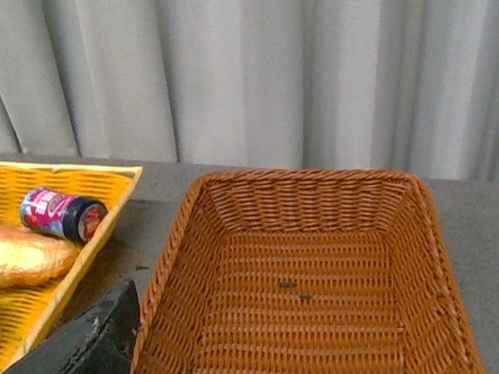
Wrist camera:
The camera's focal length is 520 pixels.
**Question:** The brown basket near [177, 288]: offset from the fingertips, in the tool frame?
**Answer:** 11.2 centimetres to the left, 22.9 centimetres down and 25.3 centimetres forward

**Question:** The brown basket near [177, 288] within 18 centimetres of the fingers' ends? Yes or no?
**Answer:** No

